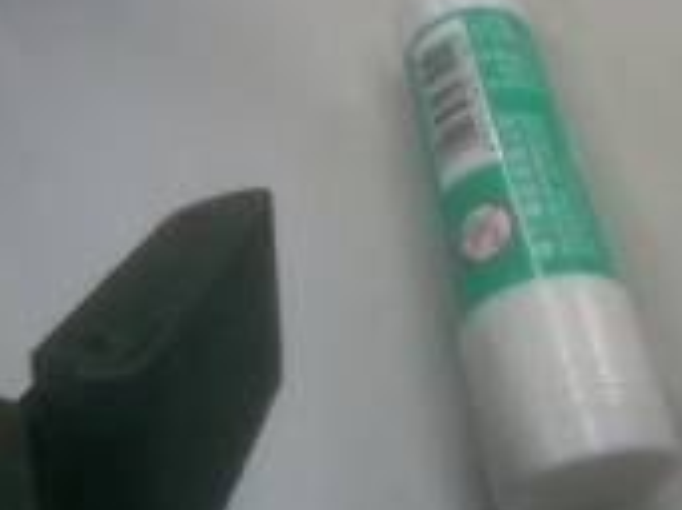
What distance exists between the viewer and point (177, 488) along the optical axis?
77 millimetres

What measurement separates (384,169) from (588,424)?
0.07m

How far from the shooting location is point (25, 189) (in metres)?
0.18

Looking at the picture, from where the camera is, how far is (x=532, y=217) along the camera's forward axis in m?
0.12

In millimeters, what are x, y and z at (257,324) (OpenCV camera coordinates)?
(-8, 7, 96)

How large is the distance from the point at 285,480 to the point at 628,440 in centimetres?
5.5

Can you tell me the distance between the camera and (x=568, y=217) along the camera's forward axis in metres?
0.12

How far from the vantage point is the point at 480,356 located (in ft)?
0.40

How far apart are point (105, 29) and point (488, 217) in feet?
0.37

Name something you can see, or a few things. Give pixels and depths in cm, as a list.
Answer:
- glue stick (524,245): 12.3 cm

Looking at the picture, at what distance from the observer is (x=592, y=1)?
0.18 meters

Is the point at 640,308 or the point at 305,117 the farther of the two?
the point at 305,117

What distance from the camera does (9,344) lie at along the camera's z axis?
0.532ft

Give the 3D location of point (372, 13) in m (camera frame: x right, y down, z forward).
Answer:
(0.007, -0.053, 0.189)

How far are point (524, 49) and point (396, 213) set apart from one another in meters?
0.04

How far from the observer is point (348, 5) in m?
0.19

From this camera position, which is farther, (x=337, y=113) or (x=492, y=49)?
(x=337, y=113)
